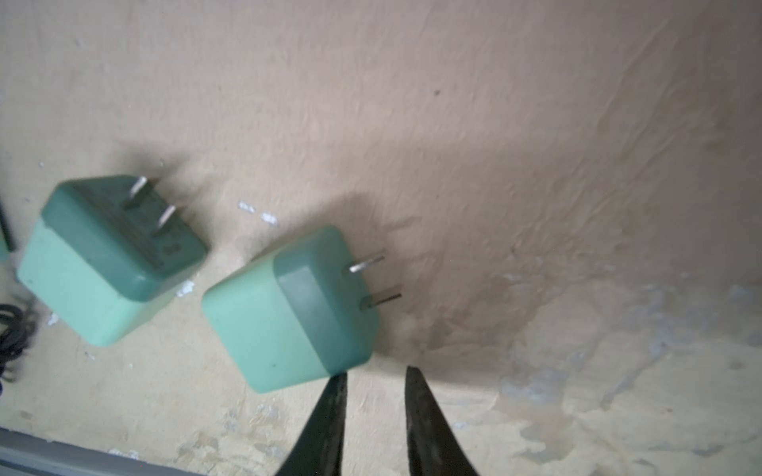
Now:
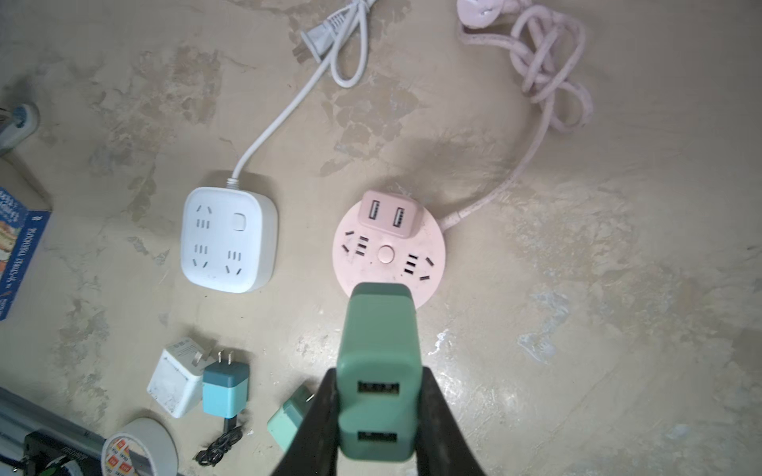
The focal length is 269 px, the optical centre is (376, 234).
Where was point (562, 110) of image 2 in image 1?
out of view
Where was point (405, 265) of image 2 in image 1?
out of view
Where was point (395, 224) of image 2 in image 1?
out of view
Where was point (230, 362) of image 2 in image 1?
out of view
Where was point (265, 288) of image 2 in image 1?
out of view
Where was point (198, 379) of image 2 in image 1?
out of view
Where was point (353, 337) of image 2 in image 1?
moved
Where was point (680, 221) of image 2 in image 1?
out of view
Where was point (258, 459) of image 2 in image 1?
[89, 369]
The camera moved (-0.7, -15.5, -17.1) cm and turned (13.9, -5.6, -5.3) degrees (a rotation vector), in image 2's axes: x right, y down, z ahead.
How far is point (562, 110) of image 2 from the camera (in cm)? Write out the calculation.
In image 1: out of view, so can't triangulate
Estimated depth ≈ 22.4 cm
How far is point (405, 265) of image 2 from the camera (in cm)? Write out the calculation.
In image 1: out of view, so can't triangulate
Estimated depth ≈ 22.8 cm
